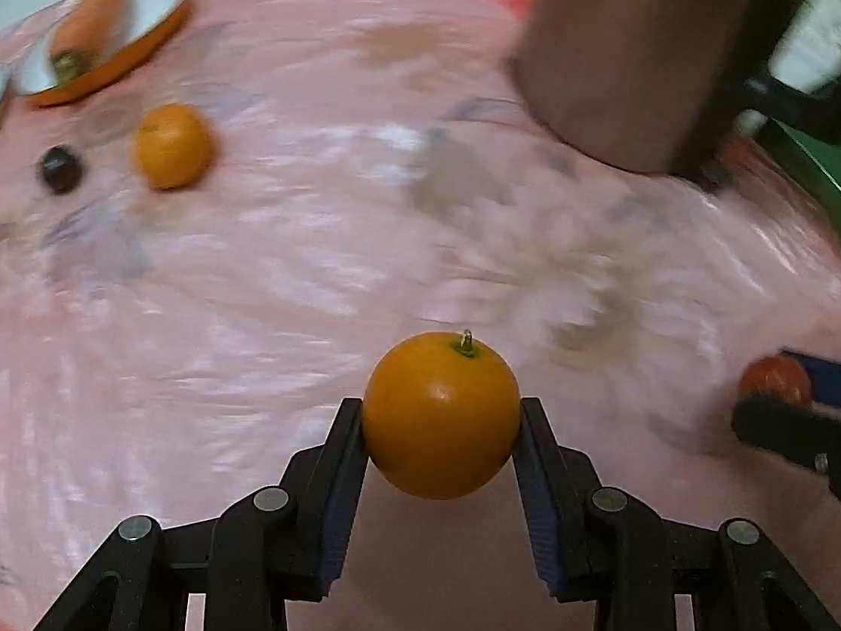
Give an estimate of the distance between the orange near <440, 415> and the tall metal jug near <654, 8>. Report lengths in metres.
0.194 m.
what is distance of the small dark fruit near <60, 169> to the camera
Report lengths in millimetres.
192 mm.
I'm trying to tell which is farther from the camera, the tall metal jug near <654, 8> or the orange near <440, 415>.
The tall metal jug.
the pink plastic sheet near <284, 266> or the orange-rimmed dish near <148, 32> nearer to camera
The pink plastic sheet.
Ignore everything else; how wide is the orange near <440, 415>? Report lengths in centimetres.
3.7 cm.
